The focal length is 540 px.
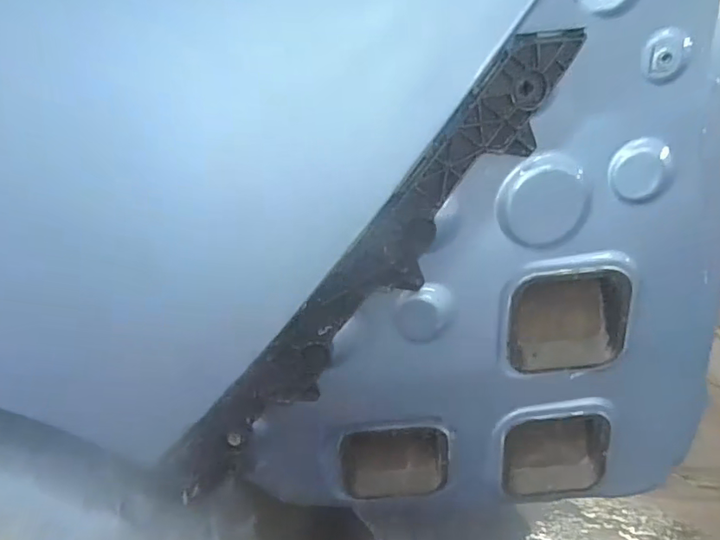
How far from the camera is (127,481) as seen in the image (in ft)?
1.569

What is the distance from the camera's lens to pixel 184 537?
1.657 feet

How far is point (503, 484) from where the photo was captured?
46.3 cm

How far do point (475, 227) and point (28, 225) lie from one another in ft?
2.303

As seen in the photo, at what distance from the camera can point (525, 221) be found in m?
0.374

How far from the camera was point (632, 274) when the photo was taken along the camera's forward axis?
0.399 metres

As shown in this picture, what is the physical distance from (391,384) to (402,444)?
0.271 ft

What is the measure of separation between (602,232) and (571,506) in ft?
3.427

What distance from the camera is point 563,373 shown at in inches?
16.84

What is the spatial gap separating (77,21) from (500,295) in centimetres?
74.4

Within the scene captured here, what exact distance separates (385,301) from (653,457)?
293 millimetres

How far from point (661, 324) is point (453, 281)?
0.188 metres

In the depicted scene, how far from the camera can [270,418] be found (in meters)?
0.391

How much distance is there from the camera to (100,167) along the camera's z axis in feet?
2.694

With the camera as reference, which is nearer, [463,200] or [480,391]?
[463,200]

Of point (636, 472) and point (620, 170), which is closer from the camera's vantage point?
point (620, 170)

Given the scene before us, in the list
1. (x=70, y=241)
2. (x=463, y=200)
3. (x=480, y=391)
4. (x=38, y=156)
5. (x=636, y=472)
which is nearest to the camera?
(x=463, y=200)

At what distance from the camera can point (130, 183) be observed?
862 mm

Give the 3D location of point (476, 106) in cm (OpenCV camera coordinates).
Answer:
(7.1, -10.0, 32.8)

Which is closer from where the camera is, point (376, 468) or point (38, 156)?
point (376, 468)

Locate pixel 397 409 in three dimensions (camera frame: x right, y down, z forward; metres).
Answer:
(0.030, 0.113, 0.432)

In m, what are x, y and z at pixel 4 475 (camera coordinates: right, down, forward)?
(-0.307, 0.178, 0.454)

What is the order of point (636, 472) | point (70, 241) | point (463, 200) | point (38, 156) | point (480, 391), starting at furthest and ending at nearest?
point (70, 241), point (38, 156), point (636, 472), point (480, 391), point (463, 200)
